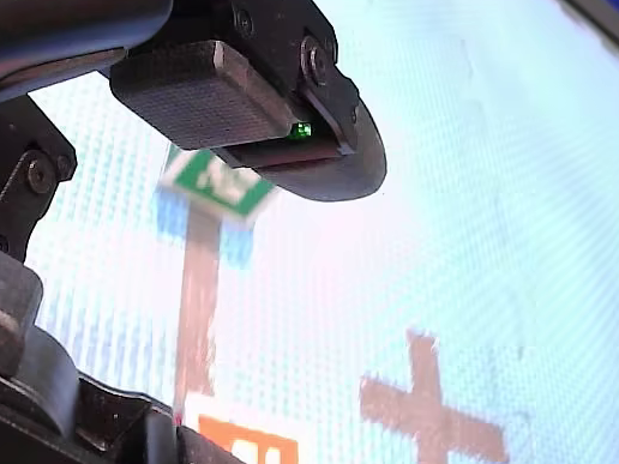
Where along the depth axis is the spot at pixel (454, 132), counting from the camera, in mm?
393 mm

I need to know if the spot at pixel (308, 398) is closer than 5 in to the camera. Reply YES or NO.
NO

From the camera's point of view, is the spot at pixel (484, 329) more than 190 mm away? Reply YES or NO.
YES

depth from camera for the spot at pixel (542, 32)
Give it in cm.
53 cm

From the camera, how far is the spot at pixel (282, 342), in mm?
275 mm

